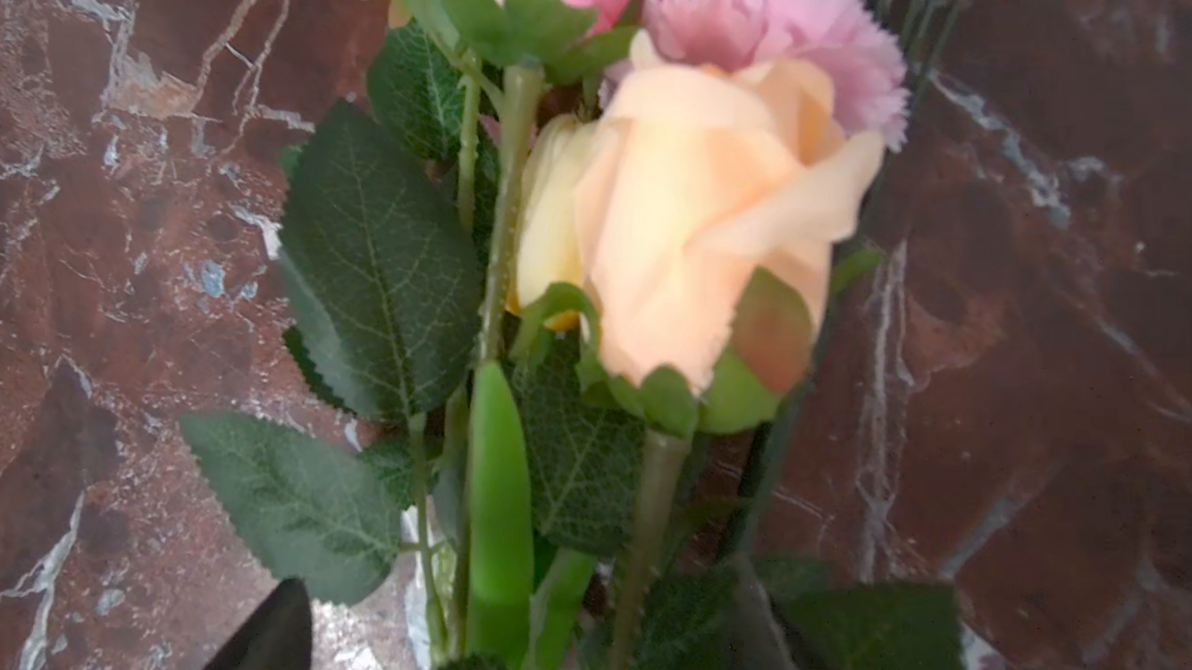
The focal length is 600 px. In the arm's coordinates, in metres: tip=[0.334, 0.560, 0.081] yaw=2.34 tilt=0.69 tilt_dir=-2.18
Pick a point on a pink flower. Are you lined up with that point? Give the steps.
Pink flower: at (761, 10)
Going straight down, the gripper lands at: (529, 578)
Offset right in the image ≈ 0.046 m
Offset up in the image ≈ 0.096 m
Image right, in the arm's axes = (cos(yaw), sin(yaw)) = (cos(2.34), sin(2.34)) = (-0.696, 0.718)
Image up, in the arm's axes = (-sin(yaw), cos(yaw)) = (-0.718, -0.696)
Move = offset right * image right + offset up * image up = 0.046 * (-0.696, 0.718) + 0.096 * (-0.718, -0.696) = (-0.101, -0.034) m
Goal = tip + move = (0.334, 0.560) + (-0.101, -0.034) = (0.233, 0.526) m
Length of the move = sqrt((-0.101)^2 + (-0.034)^2) = 0.107 m
Lined up (within 0.02 m)? 0.107 >= 0.02, so no
